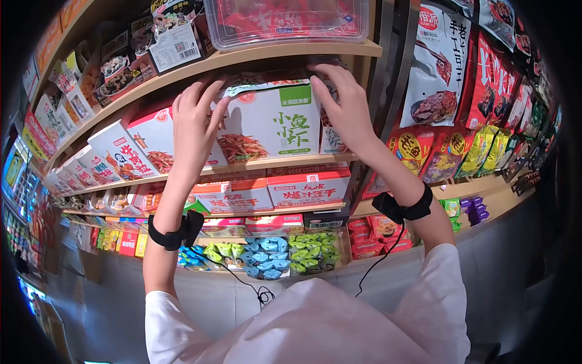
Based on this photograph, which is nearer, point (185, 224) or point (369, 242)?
point (185, 224)

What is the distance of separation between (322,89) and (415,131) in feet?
1.410

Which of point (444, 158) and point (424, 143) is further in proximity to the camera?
point (444, 158)

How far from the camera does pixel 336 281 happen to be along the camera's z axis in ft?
4.494

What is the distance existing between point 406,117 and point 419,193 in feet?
0.743

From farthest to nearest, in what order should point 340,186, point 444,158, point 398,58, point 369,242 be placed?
1. point 369,242
2. point 444,158
3. point 340,186
4. point 398,58

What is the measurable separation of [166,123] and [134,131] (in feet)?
0.280

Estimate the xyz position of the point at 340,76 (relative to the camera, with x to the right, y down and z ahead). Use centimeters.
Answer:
(6.8, -13.3, 19.8)

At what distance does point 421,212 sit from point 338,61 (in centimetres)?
32.5

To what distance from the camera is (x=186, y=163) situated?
0.223 m

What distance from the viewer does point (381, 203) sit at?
0.280 meters

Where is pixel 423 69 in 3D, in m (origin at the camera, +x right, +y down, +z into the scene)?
(0.284, -0.235, 0.251)

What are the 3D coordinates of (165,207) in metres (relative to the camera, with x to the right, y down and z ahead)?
(-0.176, 0.035, 0.229)

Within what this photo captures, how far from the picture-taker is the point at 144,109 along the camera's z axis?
26.0cm

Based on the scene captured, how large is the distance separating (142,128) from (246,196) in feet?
0.965

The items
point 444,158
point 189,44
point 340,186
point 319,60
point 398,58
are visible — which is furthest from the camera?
point 444,158

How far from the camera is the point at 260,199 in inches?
18.96

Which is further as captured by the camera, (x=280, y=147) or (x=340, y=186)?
(x=340, y=186)

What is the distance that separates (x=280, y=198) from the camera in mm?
492

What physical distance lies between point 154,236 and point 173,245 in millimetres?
36

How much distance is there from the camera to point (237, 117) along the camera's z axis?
27.4cm

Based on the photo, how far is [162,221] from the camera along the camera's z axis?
0.750 ft

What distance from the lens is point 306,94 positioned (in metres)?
0.249
